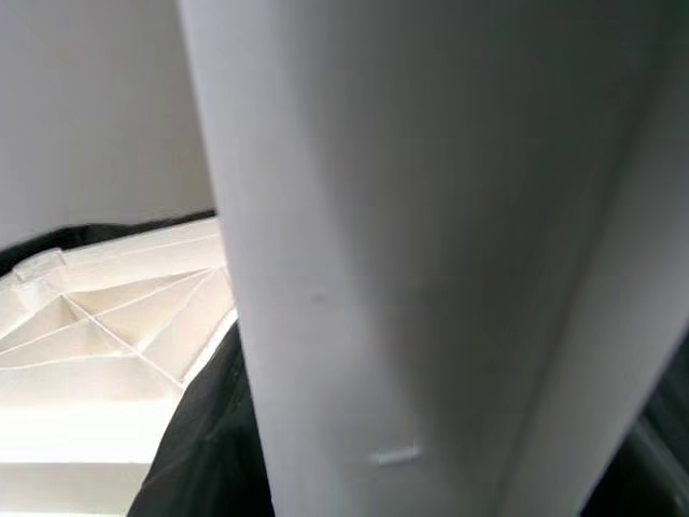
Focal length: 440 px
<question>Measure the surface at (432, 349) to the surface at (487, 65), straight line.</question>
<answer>About 7.4 cm.</answer>
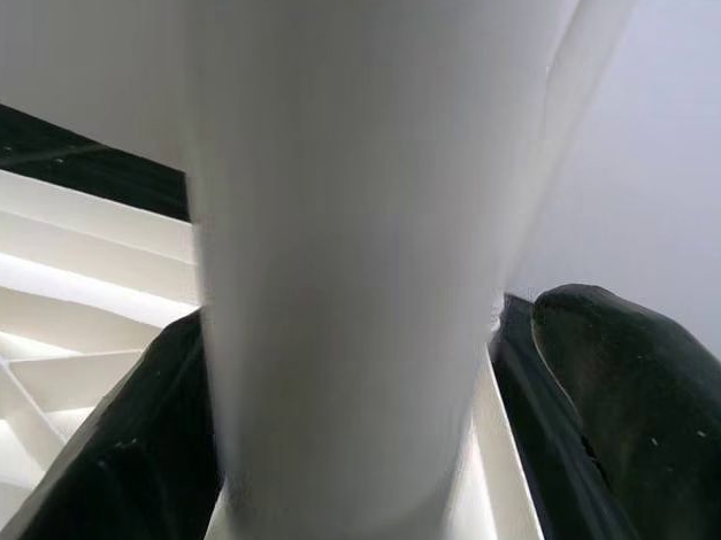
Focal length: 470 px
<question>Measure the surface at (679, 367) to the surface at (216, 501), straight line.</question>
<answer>About 6.7 cm.</answer>
